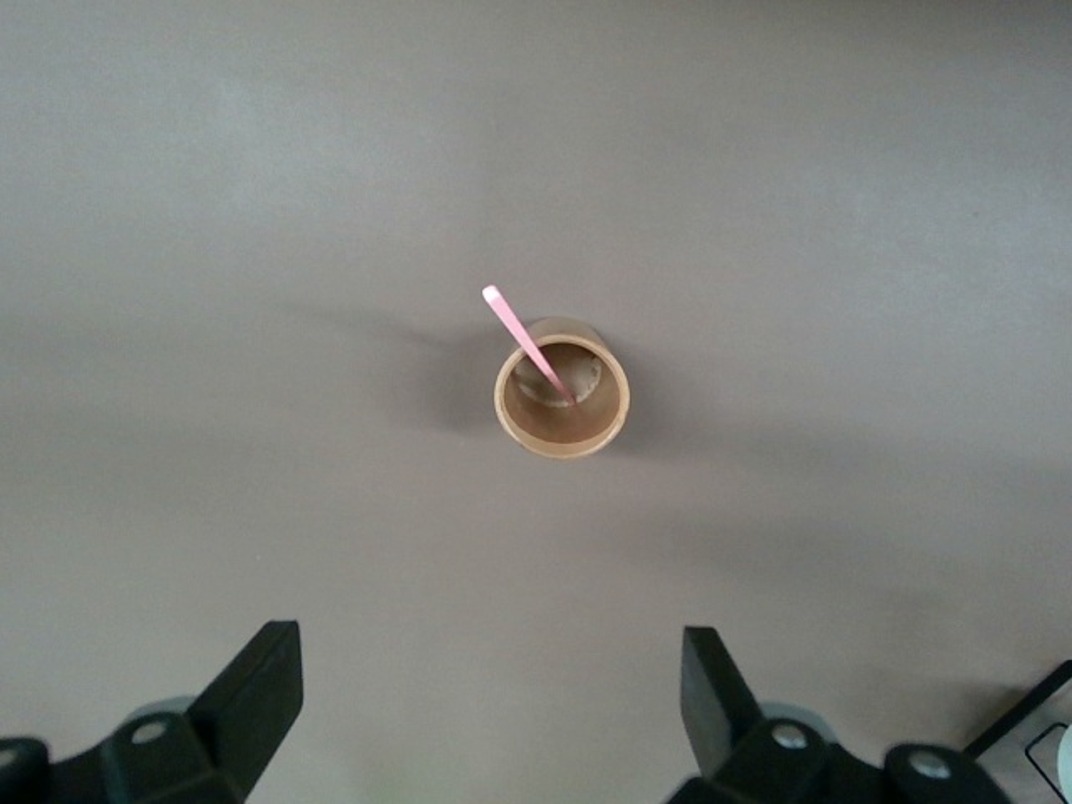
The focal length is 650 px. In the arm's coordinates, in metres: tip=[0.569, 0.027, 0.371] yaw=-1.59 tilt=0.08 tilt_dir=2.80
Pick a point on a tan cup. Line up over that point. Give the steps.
Tan cup: at (553, 427)
Where the gripper would land: (532, 396)
Offset right in the picture ≈ 0.016 m
Offset up in the picture ≈ -0.015 m
Picture right, in the arm's axes = (cos(yaw), sin(yaw)) = (cos(-1.59), sin(-1.59)) = (-0.019, -1.000)
Picture up, in the arm's axes = (-sin(yaw), cos(yaw)) = (1.000, -0.019)
Move = offset right * picture right + offset up * picture up = 0.016 * (-0.019, -1.000) + (-0.015) * (1.000, -0.019) = (-0.015, -0.016) m
Target = tip + move = (0.569, 0.027) + (-0.015, -0.016) = (0.554, 0.011) m
Distance to move = sqrt((-0.015)^2 + (-0.016)^2) = 0.022 m
Lined up to begin with (within 0.02 m)? 0.022 >= 0.02, so no
